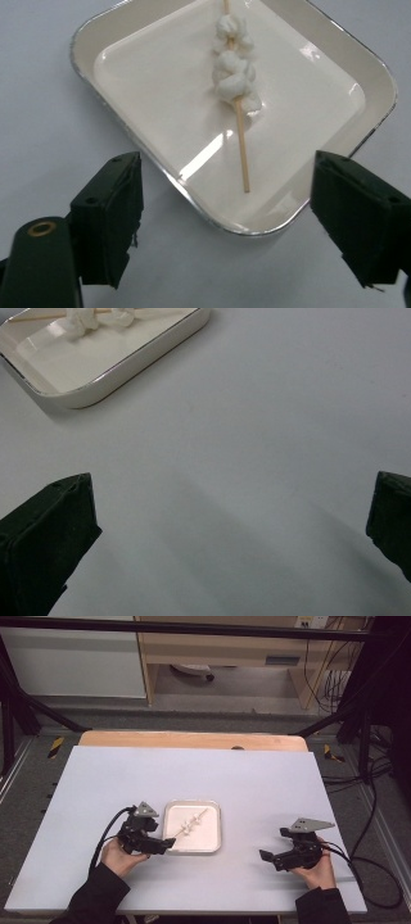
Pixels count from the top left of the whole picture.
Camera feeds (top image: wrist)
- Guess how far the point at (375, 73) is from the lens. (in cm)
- Roughly 17.8 cm.
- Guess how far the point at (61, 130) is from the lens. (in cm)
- Roughly 14.4 cm.
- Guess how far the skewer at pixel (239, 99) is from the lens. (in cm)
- Roughly 15.8 cm.
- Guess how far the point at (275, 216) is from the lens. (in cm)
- Roughly 13.7 cm.
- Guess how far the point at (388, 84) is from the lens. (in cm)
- Roughly 17.2 cm.
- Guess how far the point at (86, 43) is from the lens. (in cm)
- Roughly 15.2 cm.
